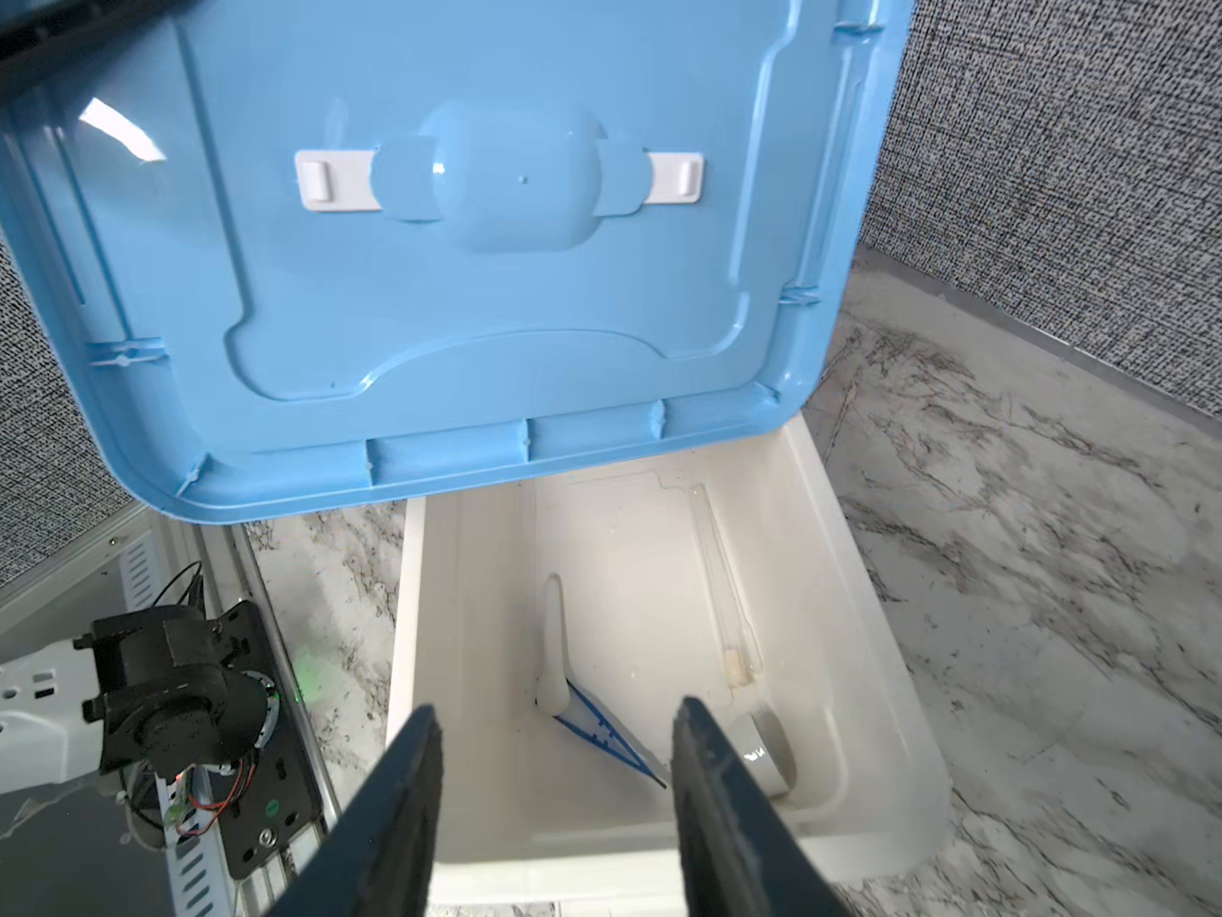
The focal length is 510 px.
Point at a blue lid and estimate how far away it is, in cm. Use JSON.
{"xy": [550, 318], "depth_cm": 19.1}
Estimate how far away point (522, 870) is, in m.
0.210
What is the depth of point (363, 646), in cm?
45.4
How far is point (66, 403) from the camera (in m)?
0.509
